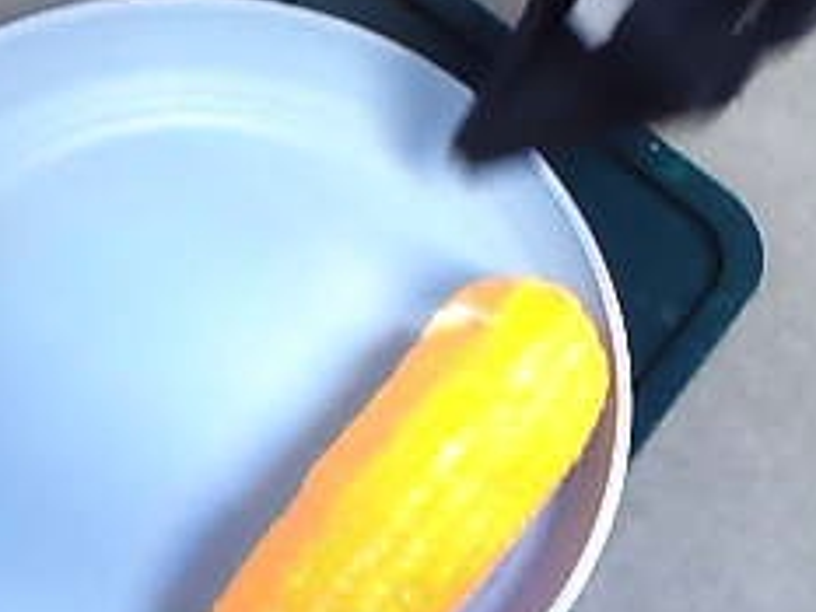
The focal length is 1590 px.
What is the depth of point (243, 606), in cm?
34.5
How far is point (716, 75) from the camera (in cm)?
38.8
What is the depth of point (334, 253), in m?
0.42
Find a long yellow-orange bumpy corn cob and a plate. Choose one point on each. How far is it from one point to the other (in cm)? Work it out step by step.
Long yellow-orange bumpy corn cob: at (471, 435), depth ≈ 35.9 cm
Plate: at (96, 278), depth ≈ 40.7 cm
Gap across the image ≈ 10.5 cm
Depth gap = 40.7 - 35.9 = 4.8 cm
Total distance = sqrt(gap across the image^2 + depth gap^2) = sqrt(10.5^2 + 4.8^2) = 11.5 cm
